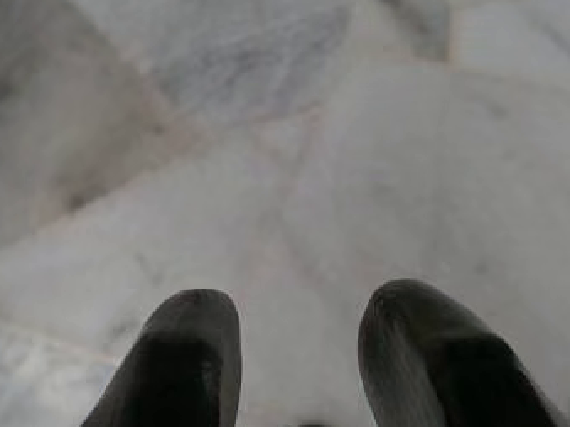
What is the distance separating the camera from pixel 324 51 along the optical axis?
71.3cm

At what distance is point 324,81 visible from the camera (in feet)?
2.317

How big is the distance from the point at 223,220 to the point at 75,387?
217mm

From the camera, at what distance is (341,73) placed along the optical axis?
27.90 inches

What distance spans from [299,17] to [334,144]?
0.454ft

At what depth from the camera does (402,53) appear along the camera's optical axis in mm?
714

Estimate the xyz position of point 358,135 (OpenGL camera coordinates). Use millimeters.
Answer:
(72, 76, -697)

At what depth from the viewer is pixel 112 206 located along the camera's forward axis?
2.225 ft

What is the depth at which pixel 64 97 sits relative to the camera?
0.698 metres

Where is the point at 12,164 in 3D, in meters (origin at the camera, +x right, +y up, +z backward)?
(-0.275, 0.049, -0.684)

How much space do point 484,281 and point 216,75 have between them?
1.100ft

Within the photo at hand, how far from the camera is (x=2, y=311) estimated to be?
65.8cm

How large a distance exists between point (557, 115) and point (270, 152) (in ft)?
0.946

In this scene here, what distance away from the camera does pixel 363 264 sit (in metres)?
0.673

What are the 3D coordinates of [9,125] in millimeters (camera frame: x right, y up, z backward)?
(-280, 89, -692)

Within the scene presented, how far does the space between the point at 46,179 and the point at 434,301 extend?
0.641 metres

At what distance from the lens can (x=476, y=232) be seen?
680mm

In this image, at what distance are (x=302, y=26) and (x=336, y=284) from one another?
26.6 centimetres
